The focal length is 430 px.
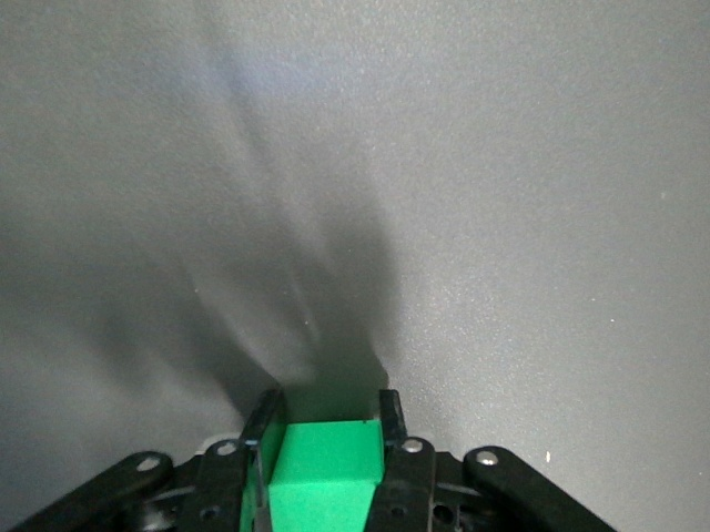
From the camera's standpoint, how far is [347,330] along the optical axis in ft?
0.49

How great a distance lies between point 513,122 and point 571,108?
2.0 centimetres

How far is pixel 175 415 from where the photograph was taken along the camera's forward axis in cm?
15.3

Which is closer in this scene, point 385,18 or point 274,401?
point 385,18

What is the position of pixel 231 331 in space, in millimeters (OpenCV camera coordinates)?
(-43, 21, 147)

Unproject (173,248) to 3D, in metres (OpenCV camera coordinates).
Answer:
(-0.059, -0.007, 0.137)

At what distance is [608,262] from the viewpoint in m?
0.15

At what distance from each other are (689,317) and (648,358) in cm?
2.1

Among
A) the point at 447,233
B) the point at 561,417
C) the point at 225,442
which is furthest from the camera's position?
the point at 561,417

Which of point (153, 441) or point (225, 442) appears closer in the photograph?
point (225, 442)

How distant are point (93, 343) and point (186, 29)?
10.3cm

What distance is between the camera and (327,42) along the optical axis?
125mm

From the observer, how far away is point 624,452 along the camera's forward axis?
177mm

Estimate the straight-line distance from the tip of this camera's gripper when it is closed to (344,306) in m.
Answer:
0.05

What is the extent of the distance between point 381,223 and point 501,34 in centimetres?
6.7

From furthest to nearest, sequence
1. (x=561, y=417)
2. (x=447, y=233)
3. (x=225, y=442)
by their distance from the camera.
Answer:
(x=561, y=417)
(x=447, y=233)
(x=225, y=442)

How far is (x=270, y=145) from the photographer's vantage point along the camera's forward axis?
0.13m

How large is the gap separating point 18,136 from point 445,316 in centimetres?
14.3

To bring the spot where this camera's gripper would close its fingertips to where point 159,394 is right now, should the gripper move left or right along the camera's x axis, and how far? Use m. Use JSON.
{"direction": "left", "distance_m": 0.060}

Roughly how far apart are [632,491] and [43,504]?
0.24 m

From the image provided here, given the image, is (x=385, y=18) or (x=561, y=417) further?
(x=561, y=417)

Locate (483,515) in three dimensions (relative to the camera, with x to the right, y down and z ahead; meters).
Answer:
(0.030, 0.059, 0.103)

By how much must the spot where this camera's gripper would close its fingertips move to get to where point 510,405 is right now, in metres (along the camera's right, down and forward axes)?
(0.069, -0.010, 0.001)

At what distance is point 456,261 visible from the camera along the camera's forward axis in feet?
0.48

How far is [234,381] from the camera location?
152 mm

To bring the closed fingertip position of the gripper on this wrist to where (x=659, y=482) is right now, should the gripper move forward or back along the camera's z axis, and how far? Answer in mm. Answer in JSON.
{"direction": "forward", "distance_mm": 19}

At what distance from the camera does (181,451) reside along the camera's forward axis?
158 mm
